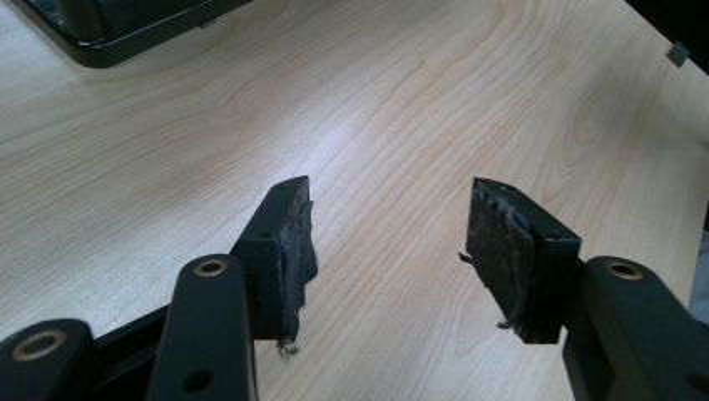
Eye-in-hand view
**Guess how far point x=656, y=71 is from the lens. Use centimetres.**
38.5 centimetres

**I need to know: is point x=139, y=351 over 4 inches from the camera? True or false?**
false

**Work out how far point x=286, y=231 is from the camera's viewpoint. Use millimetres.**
80 millimetres

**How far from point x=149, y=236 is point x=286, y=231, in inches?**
4.2 inches

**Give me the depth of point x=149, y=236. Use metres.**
0.156 metres

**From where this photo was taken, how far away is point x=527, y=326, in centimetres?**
8.0 centimetres

